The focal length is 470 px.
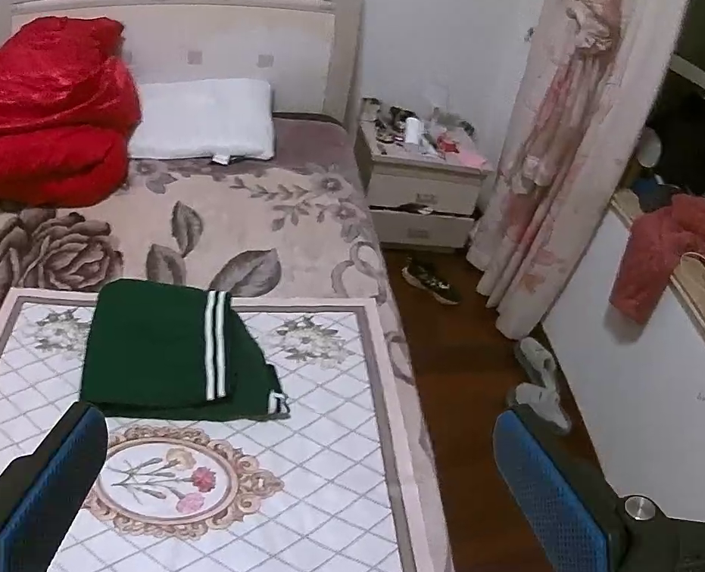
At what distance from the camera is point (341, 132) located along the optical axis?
1.664 m

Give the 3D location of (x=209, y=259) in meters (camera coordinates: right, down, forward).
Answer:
(-0.346, -0.064, 1.104)

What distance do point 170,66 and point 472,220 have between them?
132.6 cm

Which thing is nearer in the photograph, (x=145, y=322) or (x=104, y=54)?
(x=145, y=322)

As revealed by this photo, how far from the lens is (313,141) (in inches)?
62.33

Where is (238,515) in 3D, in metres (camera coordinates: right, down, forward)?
(-0.173, 0.382, 0.693)

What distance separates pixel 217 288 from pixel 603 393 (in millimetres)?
1275

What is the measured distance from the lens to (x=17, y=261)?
0.949 metres

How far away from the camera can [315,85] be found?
1649mm

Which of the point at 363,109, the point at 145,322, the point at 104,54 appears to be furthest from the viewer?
the point at 363,109

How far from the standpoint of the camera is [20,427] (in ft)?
2.242

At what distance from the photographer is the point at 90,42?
115.4cm

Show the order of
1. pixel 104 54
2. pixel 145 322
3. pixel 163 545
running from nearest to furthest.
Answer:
1. pixel 163 545
2. pixel 145 322
3. pixel 104 54

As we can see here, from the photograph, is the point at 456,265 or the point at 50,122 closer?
the point at 50,122

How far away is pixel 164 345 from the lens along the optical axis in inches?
34.86

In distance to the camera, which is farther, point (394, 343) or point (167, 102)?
point (167, 102)

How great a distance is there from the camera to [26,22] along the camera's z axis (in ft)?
3.948

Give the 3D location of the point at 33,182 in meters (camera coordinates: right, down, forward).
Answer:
(-0.862, -0.280, 1.047)

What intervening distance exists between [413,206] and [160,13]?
3.900 feet

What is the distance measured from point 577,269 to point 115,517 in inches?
60.95

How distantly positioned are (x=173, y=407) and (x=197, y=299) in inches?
10.60

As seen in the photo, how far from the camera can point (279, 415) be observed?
0.847 meters

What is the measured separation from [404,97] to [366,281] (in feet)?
3.246
